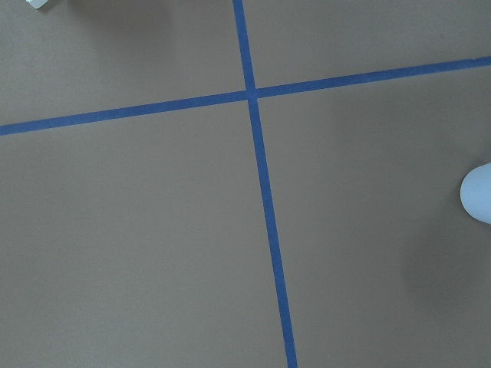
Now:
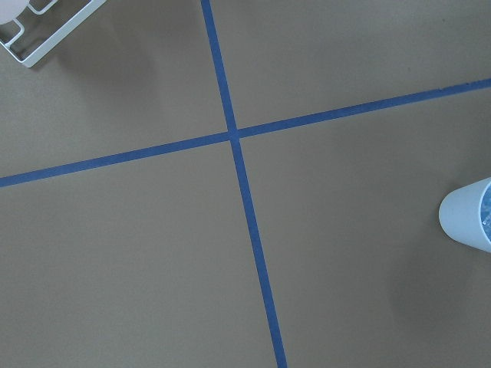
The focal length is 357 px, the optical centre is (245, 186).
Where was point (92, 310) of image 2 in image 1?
[95, 267]
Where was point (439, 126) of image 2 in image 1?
[468, 99]
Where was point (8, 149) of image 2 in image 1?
[12, 95]
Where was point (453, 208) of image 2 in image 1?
[477, 184]
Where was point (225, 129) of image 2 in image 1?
[243, 88]
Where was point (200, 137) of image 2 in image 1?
[216, 95]
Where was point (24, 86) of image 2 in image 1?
[30, 28]
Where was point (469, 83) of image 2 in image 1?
out of view
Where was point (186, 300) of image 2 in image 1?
[192, 263]
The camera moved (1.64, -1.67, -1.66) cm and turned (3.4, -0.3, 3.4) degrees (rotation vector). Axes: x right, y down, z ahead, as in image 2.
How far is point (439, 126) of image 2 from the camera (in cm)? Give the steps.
In image 1: (468, 99)
Lens distortion: small
With the camera's turn undone = (468, 99) rotated by (-3.4, 0.3, -3.4) degrees = (463, 108)
Parallax in x = 463 − 439 = 24 px
Pixels from centre = 463 − 245 = 218 px
Depth = (focal length × move right − pixels from centre × move ahead) ÷ parallax = (357 × 1.64 − 218 × (-1.66)) ÷ 24 = (585.48 − (-361.88)) ÷ 24 = 947.36 ÷ 24 = 39.5 cm
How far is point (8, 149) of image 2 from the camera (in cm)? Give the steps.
In image 1: (12, 95)
Lens distortion: small
With the camera's turn undone = (12, 95) rotated by (-3.4, 0.3, -3.4) degrees = (13, 131)
Parallax in y = 131 − 149 = -18 px
Pixels from centre = 131 − 186 = -55 px
Depth = (focal length × move down − pixels from centre × move ahead) ÷ parallax = (357 × (-1.67) − (-55) × (-1.66)) ÷ (-18) = (-596.19 − 91.3) ÷ (-18) = -687.49 ÷ (-18) = 38.2 cm
